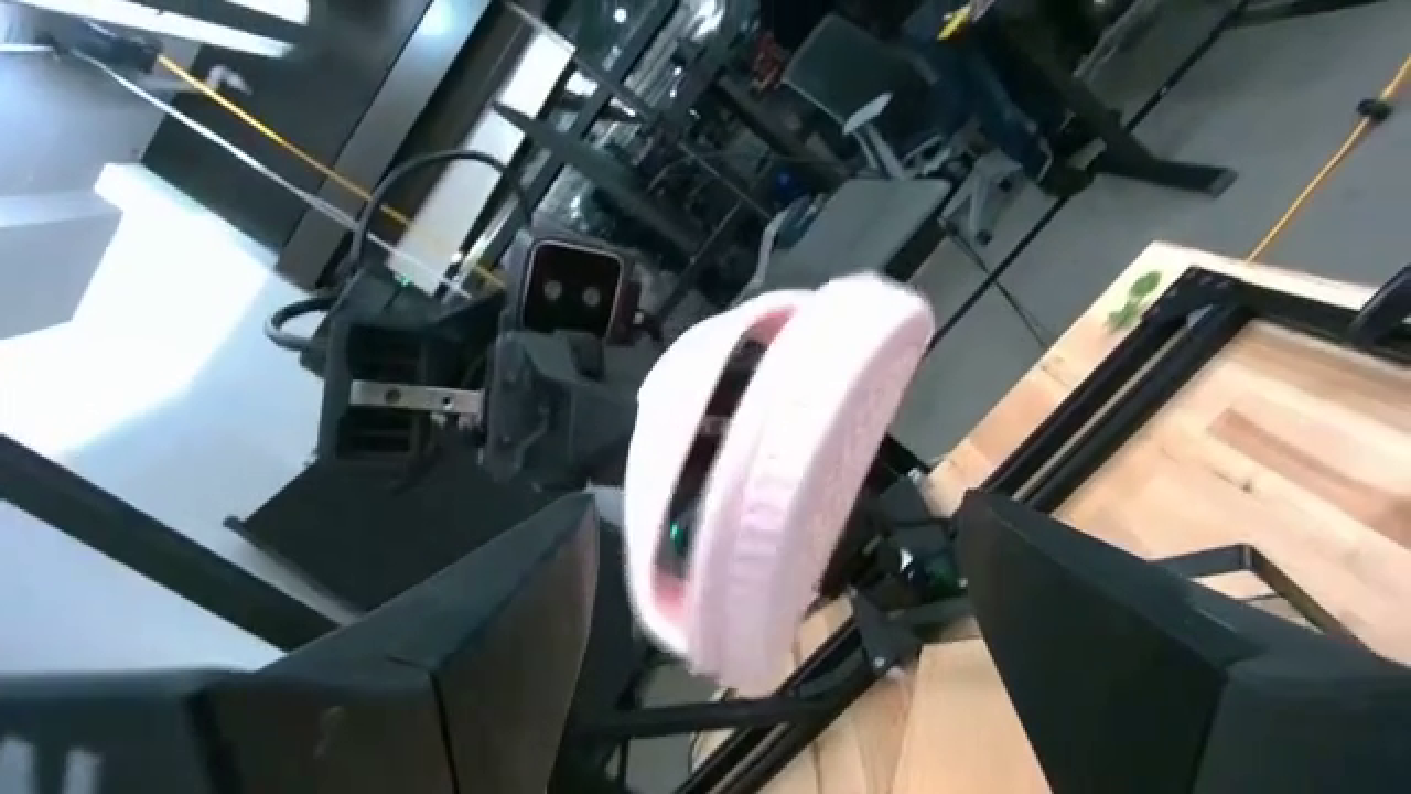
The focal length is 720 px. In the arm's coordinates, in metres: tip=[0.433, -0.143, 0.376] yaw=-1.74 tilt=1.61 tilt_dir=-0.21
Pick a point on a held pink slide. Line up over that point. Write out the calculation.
Held pink slide: pixel (759, 477)
Going straight down, the gripper lands: below the picture
Gap right in the picture: about -0.012 m
Gap up in the picture: about 0.048 m
Picture right, in the arm's axes = (cos(yaw), sin(yaw)) = (cos(-1.74), sin(-1.74)) = (-0.168, -0.986)
Picture up, in the arm's axes = (-sin(yaw), cos(yaw)) = (0.986, -0.168)
Move = gap right * picture right + gap up * picture up = -0.012 * (-0.168, -0.986) + 0.048 * (0.986, -0.168) = (0.049, 0.004) m
Target = tip + move = (0.433, -0.143) + (0.049, 0.004) = (0.482, -0.139) m
Distance to move = sqrt(0.049^2 + 0.004^2) = 0.049 m
Lined up before moving (within 0.02 m)? 0.049 >= 0.02, so no
